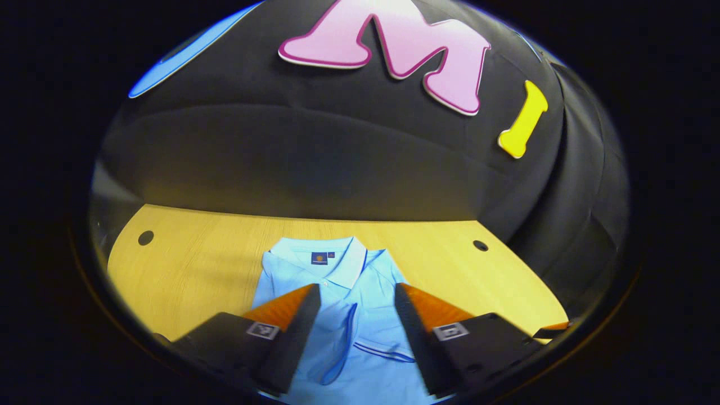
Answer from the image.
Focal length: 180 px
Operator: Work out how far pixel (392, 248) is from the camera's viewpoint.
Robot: Around 36 centimeters.
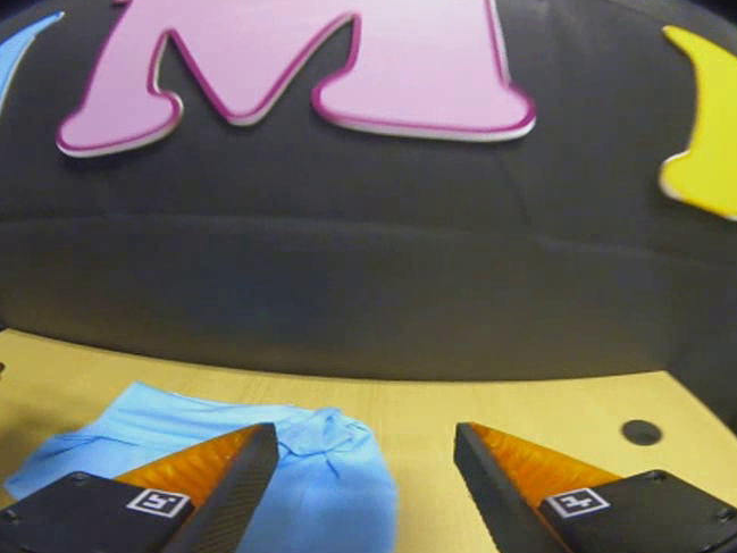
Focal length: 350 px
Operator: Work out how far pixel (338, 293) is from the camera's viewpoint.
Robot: Around 31 centimeters.
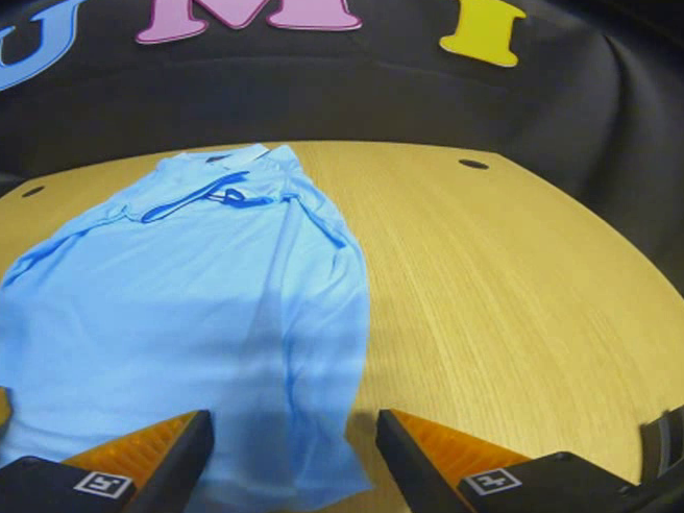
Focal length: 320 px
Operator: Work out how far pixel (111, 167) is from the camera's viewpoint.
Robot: Around 55 centimeters.
